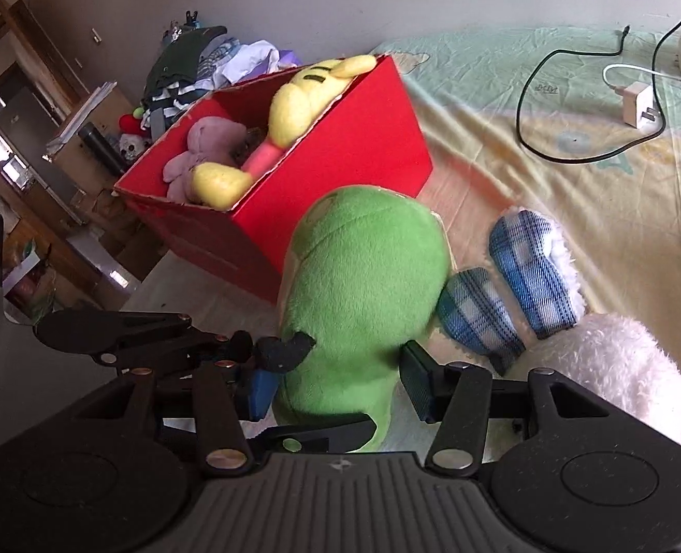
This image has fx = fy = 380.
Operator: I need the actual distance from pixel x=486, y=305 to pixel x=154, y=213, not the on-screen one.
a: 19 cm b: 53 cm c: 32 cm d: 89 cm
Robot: c
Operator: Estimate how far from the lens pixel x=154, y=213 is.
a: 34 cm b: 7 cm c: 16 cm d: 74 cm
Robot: a
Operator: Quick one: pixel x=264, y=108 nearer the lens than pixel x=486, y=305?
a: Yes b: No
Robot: b
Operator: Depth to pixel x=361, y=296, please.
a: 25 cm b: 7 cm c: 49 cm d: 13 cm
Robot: d
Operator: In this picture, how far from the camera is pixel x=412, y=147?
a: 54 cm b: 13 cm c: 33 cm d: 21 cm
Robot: c
